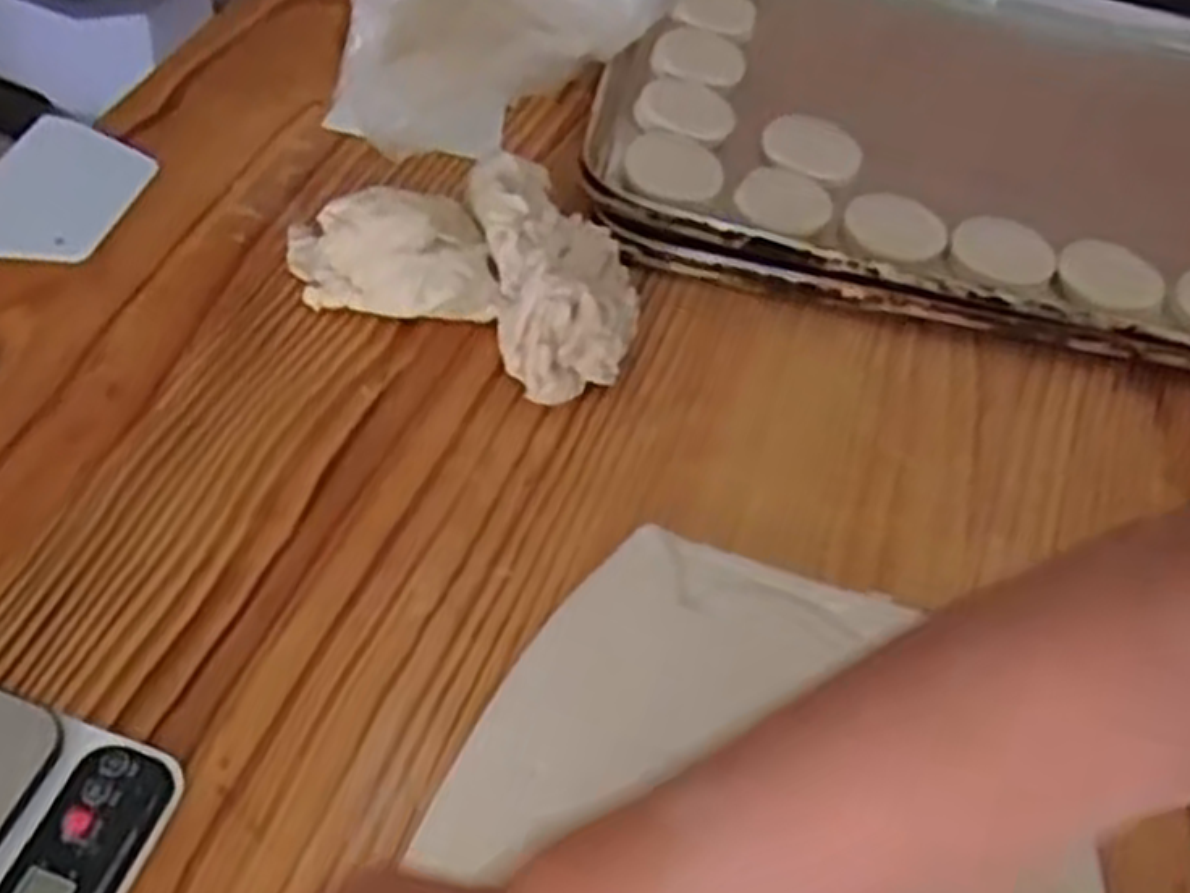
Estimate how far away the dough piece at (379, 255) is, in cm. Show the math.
Opposite edges: (286, 251), (491, 261)
Real size ≈ 12.8 cm
Size in the image = √((491 - 286)² + (261 - 251)²) = 205 px
Focal length ≈ 1290 px
Depth = focal length × real size / size in the image = 1290 × 12.8 / 205 = 80.5 cm
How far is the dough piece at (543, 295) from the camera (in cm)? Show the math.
Opposite edges: (503, 151), (557, 407)
Real size ≈ 16.2 cm
Size in the image = √((557 - 503)² + (407 - 151)²) = 262 px
Depth = focal length × real size / size in the image = 1290 × 16.2 / 262 = 79.8 cm
